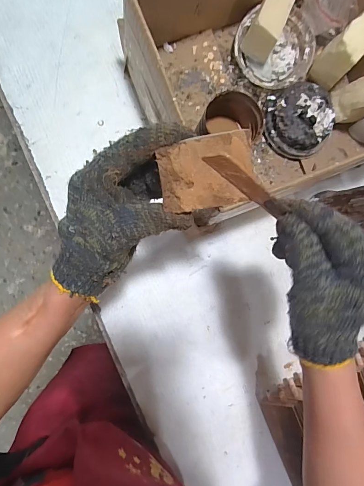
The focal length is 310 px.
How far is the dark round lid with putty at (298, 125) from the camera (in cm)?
43.4
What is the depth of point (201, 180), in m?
0.23
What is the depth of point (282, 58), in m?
0.41
